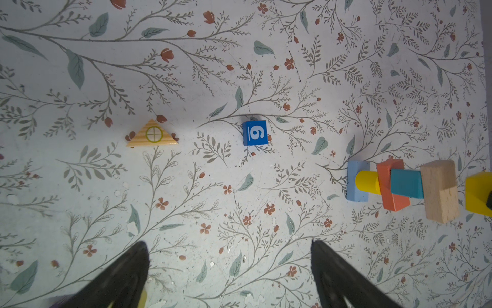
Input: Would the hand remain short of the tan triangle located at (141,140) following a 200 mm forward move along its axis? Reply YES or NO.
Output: NO.
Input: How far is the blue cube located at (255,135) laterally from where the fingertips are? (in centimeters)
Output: Approximately 3.3 cm right.
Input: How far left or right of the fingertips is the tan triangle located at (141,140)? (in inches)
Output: About 3.9 in left, I think.
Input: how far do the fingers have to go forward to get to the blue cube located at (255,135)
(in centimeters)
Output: Something like 15.1 cm.
